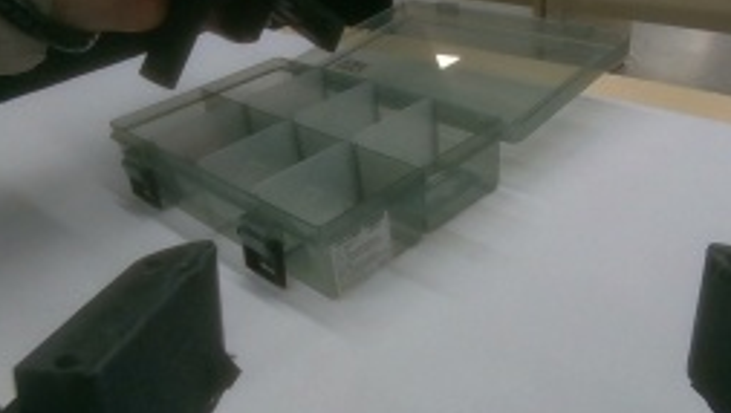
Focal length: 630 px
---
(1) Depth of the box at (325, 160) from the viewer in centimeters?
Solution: 30.9 centimeters
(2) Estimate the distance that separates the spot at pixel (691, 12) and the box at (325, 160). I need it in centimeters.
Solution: 154.1 centimeters
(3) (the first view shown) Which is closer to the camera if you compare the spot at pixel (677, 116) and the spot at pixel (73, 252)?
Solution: the spot at pixel (73, 252)
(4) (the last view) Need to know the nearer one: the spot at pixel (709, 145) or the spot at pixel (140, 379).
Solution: the spot at pixel (140, 379)
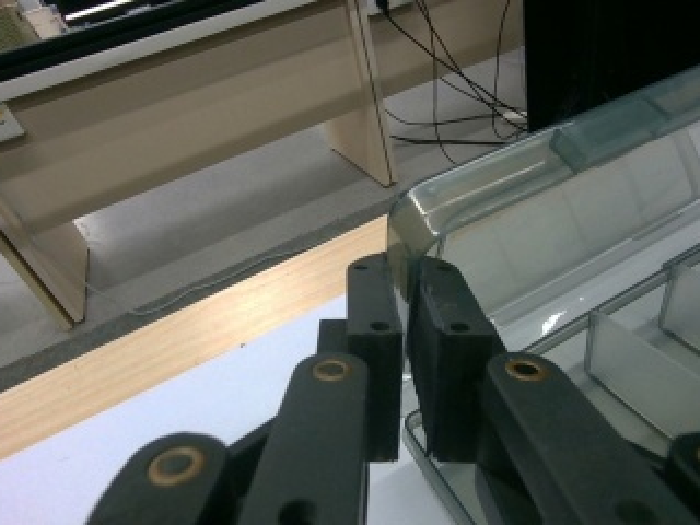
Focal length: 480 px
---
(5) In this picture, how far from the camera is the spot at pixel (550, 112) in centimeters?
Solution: 137.2 centimeters
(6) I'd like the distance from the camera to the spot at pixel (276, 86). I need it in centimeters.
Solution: 145.8 centimeters
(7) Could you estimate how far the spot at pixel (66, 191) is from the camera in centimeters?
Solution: 134.9 centimeters
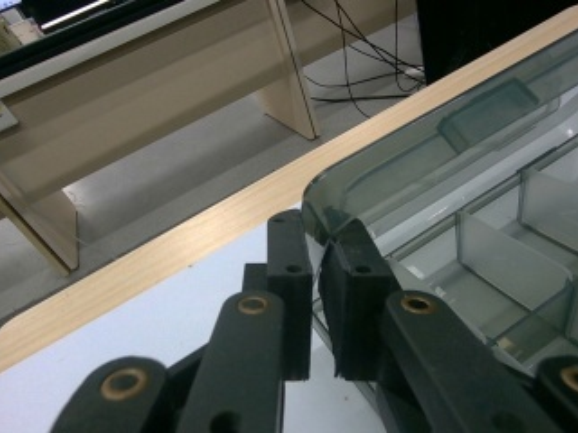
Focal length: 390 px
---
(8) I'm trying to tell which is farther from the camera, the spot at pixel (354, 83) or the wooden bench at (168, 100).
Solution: the spot at pixel (354, 83)
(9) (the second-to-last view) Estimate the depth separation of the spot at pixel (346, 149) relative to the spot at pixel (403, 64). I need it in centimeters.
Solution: 47.2 centimeters
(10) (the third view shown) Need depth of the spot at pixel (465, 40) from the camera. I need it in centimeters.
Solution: 131.3 centimeters
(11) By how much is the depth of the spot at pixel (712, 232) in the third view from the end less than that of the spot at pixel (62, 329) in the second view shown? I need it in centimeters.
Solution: 122.6 centimeters
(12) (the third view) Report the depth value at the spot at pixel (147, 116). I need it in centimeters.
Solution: 143.3 centimeters
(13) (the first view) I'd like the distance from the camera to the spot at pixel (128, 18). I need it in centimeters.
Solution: 36.8 centimeters
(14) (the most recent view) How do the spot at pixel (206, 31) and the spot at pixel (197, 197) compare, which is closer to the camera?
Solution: the spot at pixel (206, 31)
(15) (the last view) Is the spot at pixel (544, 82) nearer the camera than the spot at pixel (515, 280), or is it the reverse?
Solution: the spot at pixel (544, 82)
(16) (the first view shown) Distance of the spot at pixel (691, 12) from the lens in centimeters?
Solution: 152.6 centimeters
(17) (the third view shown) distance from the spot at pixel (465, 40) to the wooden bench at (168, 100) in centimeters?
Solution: 105.4 centimeters
